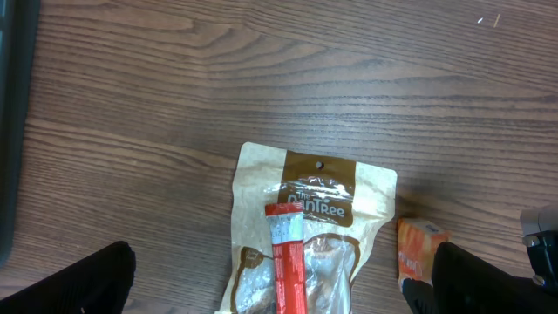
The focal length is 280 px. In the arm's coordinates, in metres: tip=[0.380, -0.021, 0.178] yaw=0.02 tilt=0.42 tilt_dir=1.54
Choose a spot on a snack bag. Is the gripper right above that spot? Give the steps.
Snack bag: pixel (343, 188)
Where the gripper would land: (274, 188)
Gap right in the image ≈ 0.065 m
Gap up in the image ≈ 0.000 m
Image right, in the arm's axes = (cos(yaw), sin(yaw)) = (cos(0.02), sin(0.02)) = (1.000, 0.020)
Image up, in the arm's axes = (-sin(yaw), cos(yaw)) = (-0.020, 1.000)
Move = gap right × image right + gap up × image up = 0.065 × (1.000, 0.020) + 0.000 × (-0.020, 1.000) = (0.065, 0.001) m
Target = tip + move = (0.380, -0.021) + (0.065, 0.001) = (0.445, -0.020) m
Distance to move = √(0.065² + 0.001²) = 0.065 m
Lined up (within 0.02 m)? 0.065 ≥ 0.02, so no
